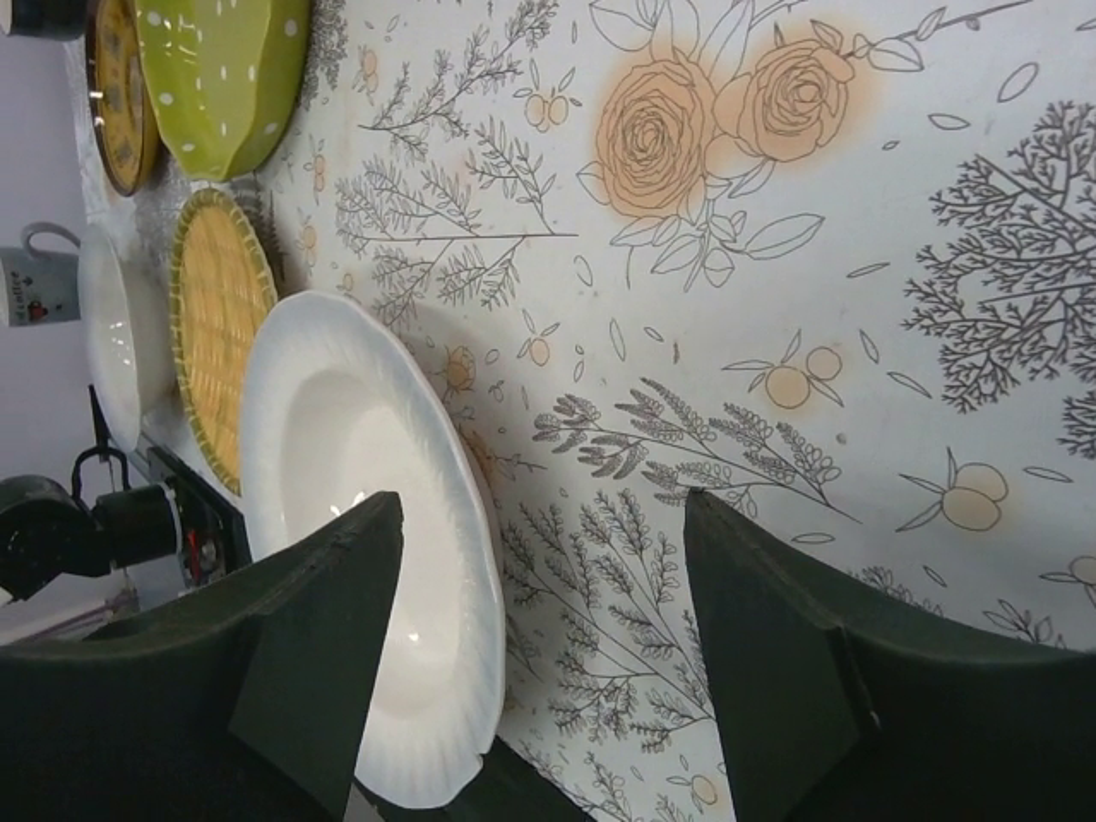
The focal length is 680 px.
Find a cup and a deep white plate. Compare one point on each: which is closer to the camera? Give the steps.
Cup: at (40, 291), depth ~ 57.3 cm
Deep white plate: at (345, 423), depth ~ 30.4 cm
Compare the depths: 30.4 < 57.3
Closer to the camera: deep white plate
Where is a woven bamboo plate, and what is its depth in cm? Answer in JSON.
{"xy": [223, 283], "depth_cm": 40.3}
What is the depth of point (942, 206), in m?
0.136
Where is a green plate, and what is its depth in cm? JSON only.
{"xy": [223, 60], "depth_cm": 35.7}
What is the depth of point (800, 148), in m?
0.155
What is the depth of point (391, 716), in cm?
28.6
